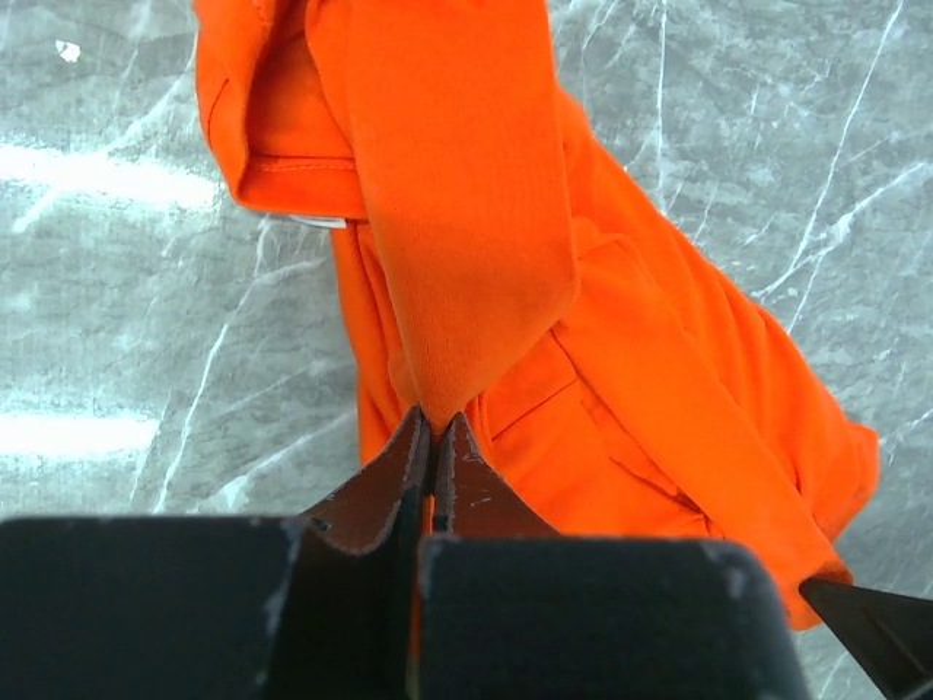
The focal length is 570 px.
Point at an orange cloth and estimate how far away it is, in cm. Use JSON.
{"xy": [519, 292], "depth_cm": 17.9}
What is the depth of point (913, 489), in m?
0.434
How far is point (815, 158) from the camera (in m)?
0.336
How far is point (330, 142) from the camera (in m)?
0.209
